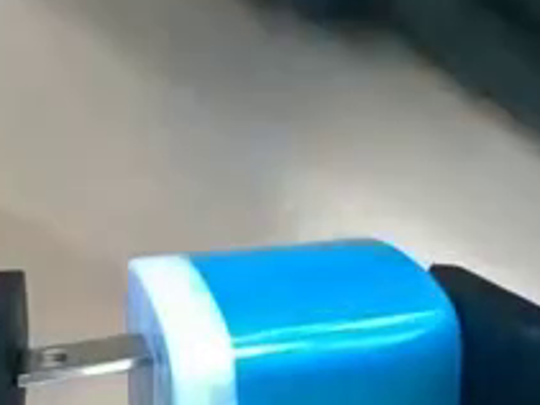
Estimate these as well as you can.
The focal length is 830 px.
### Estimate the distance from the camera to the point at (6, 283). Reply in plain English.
That's 99 millimeters.

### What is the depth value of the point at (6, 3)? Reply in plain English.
Maybe 119 millimeters.

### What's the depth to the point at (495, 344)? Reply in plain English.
Approximately 92 millimeters.

